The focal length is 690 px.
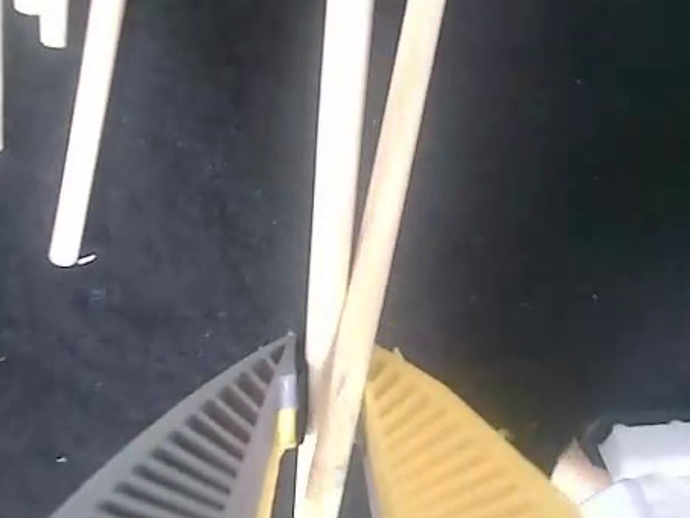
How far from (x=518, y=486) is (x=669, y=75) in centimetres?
10.8

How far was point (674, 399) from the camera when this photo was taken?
186mm

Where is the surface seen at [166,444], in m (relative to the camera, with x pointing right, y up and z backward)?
(-0.025, -0.026, -0.099)

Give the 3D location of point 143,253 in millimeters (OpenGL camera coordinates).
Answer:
(-51, 1, -178)

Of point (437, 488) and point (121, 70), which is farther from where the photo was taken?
point (121, 70)

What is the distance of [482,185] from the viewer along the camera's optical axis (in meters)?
0.17

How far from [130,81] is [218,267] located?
0.161 ft

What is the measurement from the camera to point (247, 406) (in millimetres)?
110

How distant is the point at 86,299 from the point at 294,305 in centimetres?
5.4

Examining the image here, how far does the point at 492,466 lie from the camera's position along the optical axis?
94 mm

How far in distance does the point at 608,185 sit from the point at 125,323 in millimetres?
128

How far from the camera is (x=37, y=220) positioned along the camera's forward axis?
0.580 ft

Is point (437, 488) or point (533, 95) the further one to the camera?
point (533, 95)

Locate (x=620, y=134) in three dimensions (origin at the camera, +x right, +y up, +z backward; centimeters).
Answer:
(6.5, 2.9, -15.9)

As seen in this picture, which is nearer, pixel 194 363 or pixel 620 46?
pixel 620 46

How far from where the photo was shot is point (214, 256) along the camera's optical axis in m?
0.18

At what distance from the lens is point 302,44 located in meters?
0.16

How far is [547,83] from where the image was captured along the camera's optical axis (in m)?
0.16

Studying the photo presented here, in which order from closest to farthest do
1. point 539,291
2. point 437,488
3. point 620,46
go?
point 437,488, point 620,46, point 539,291

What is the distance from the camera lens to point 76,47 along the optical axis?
160mm

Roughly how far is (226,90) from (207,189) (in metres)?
0.03

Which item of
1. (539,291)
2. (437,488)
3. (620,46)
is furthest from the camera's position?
(539,291)

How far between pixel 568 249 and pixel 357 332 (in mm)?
74
